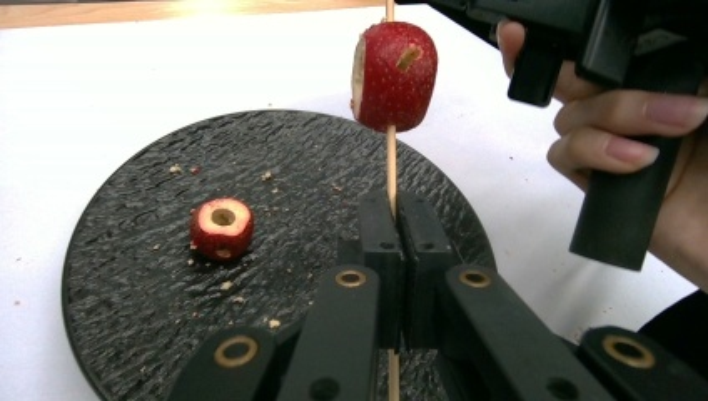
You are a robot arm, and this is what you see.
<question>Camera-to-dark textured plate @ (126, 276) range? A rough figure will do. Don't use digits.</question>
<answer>One hundred fifty-seven millimetres.</answer>
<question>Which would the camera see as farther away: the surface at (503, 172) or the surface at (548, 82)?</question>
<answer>The surface at (503, 172).</answer>
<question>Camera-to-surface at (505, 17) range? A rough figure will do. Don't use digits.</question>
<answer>One hundred forty-five millimetres.</answer>
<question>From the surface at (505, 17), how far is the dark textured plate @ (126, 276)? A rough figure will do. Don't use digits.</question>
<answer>One hundred ninety-three millimetres.</answer>
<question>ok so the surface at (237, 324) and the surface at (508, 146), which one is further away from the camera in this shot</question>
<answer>The surface at (508, 146).</answer>
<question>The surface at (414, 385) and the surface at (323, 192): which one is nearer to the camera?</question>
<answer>The surface at (414, 385).</answer>
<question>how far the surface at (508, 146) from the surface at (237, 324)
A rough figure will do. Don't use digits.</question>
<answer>Two hundred seventy-three millimetres.</answer>
